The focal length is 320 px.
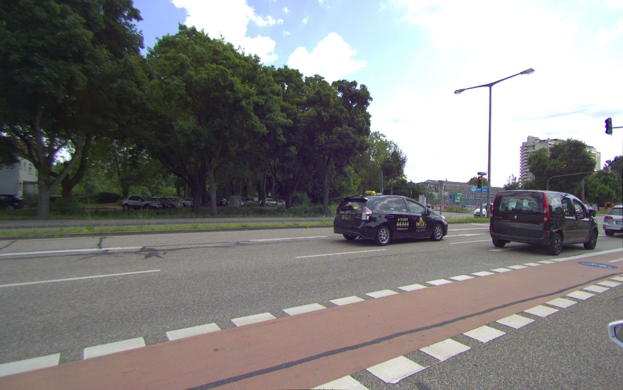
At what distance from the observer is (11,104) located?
16.2 metres

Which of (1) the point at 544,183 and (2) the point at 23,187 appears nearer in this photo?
(2) the point at 23,187

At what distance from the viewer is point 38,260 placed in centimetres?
656

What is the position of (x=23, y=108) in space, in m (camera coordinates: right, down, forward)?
(-14.72, -4.31, 16.21)

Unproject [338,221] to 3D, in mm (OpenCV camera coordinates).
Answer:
(798, 748, 10259)

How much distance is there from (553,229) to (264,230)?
376 inches

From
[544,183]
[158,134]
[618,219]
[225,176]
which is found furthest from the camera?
[225,176]

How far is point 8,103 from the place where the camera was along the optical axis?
15927 millimetres

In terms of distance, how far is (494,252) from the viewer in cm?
870

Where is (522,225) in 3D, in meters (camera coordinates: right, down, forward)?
(6.01, 0.78, 9.21)

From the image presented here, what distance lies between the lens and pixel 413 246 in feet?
30.9

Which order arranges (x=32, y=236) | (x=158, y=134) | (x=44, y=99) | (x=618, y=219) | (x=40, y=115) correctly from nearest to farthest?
(x=32, y=236) < (x=618, y=219) < (x=44, y=99) < (x=40, y=115) < (x=158, y=134)

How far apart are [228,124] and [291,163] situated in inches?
313

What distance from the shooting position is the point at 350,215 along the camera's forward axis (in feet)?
32.4

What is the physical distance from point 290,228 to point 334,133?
45.9 feet

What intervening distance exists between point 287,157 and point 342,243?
1777cm

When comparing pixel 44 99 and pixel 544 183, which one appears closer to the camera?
pixel 44 99

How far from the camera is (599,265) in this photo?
24.0 ft

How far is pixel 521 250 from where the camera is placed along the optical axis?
30.2 feet

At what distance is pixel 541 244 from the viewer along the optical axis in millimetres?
9063

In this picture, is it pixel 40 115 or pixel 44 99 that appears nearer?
pixel 44 99

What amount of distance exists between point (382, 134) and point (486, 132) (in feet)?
167

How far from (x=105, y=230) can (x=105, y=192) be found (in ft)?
185
